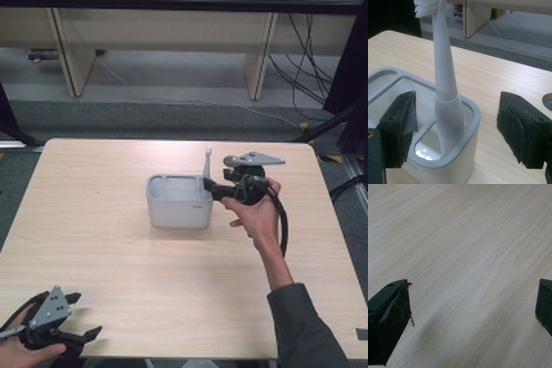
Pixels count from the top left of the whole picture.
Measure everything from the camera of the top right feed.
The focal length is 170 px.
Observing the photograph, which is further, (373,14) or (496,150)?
(373,14)

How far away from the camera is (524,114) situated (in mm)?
79

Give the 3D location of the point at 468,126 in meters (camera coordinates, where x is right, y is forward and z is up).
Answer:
(0.008, 0.159, -0.032)

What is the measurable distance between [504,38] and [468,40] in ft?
1.119

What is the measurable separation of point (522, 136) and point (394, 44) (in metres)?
0.472

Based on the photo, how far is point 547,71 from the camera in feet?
1.177

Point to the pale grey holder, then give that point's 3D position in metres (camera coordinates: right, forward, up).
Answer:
(375,78), at (-0.106, 0.198, 0.017)

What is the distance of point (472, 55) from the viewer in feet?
1.342

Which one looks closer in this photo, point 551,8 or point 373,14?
point 373,14

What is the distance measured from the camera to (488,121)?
0.278m

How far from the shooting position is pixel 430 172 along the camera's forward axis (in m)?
0.126

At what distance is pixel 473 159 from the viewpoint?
0.192 m

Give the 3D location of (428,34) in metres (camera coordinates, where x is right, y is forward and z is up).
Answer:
(-0.322, 1.693, 0.590)

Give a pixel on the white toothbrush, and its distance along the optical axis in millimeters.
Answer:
(445, 77), 106 millimeters

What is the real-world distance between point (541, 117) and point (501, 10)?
79.77 inches

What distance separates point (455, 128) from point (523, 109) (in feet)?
0.207

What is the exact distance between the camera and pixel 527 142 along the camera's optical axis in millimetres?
77

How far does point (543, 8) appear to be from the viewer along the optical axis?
1226 millimetres

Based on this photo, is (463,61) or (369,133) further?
(463,61)
